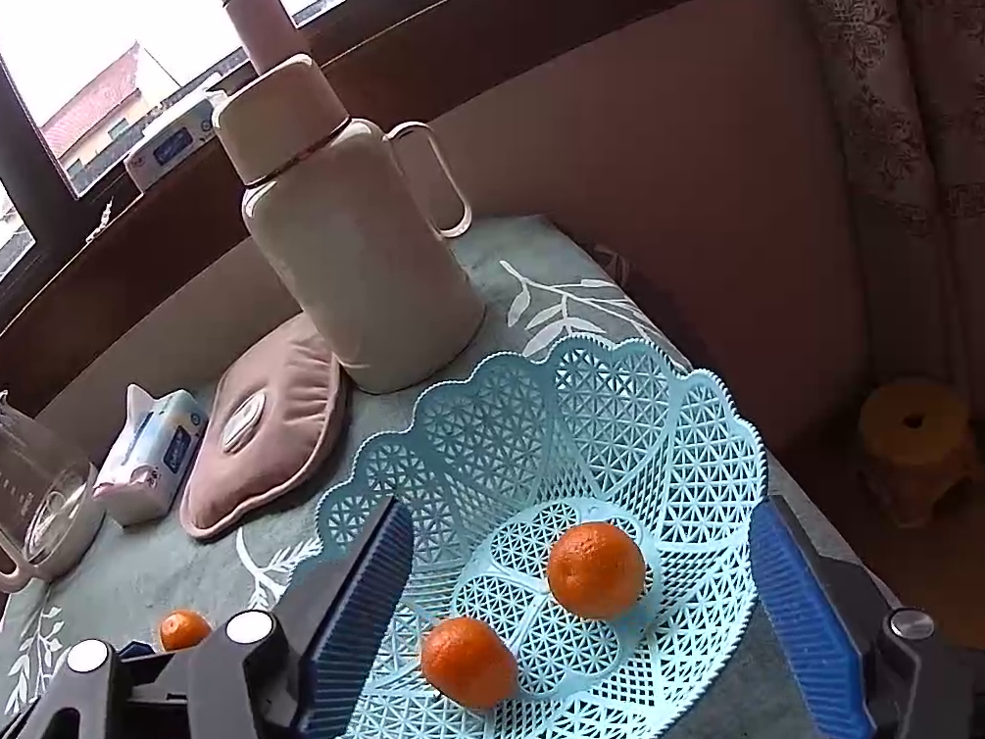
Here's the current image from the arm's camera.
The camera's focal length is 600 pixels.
Estimate the distance from the camera to the small orange seen at (595, 570). (in cm) Roughly is fine. -> 22
Edge to edge, how wide is the small orange seen at (595, 570)? (in cm) Roughly is fine. -> 4
distance the light-blue lattice basket seen at (519, 452) and the small orange seen at (595, 570)
(in cm) Roughly is fine. -> 11
